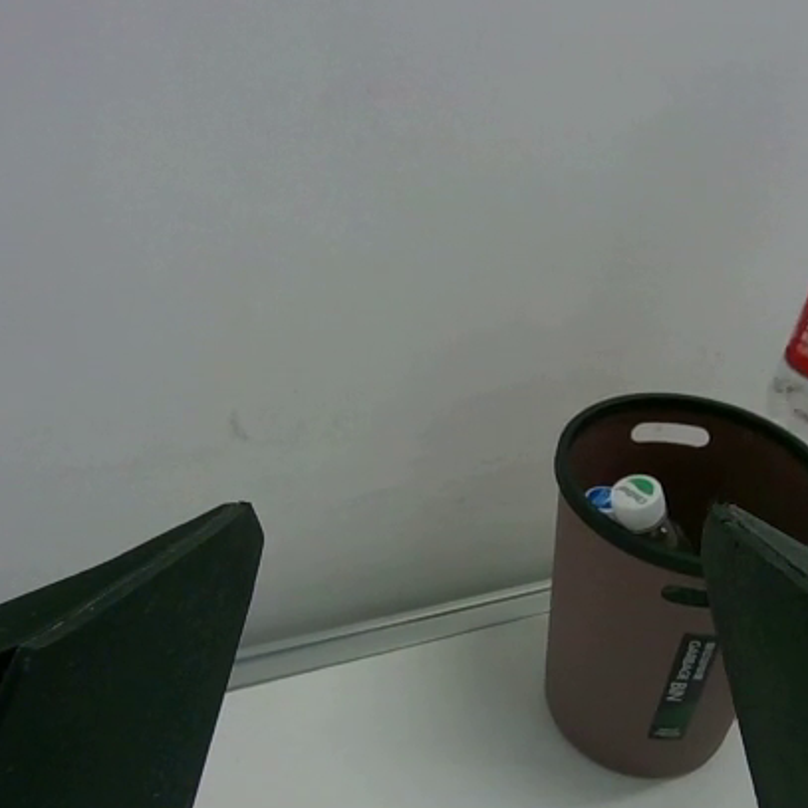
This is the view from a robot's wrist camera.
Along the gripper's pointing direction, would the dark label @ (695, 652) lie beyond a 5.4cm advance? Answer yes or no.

Yes

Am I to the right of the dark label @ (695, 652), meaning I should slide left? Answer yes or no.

No

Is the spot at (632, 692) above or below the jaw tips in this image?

Below

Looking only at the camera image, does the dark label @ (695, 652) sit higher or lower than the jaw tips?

Lower

